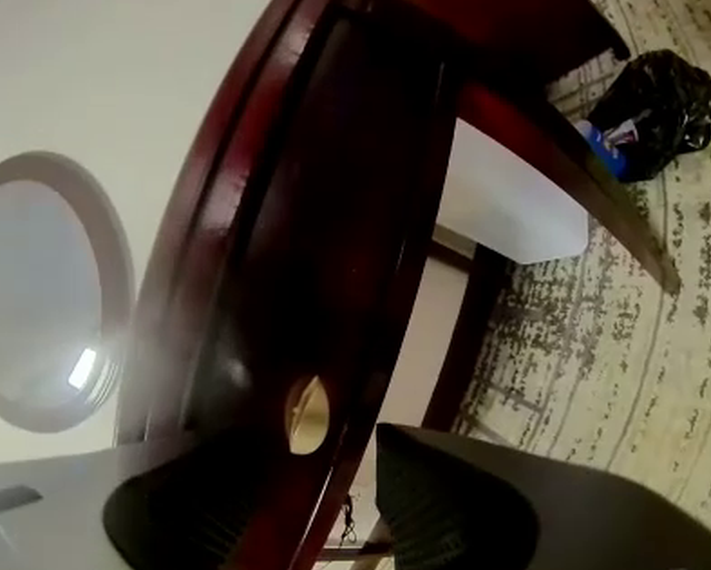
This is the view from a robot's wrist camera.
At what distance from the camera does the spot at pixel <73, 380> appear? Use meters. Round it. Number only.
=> 0.48
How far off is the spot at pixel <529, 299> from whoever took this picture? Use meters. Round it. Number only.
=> 0.73
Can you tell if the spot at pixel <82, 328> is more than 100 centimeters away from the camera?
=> no
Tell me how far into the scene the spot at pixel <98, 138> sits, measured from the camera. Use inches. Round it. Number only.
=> 18
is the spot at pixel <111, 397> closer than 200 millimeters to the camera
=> no
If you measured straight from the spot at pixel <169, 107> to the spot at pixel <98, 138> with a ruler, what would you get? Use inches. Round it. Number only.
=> 8
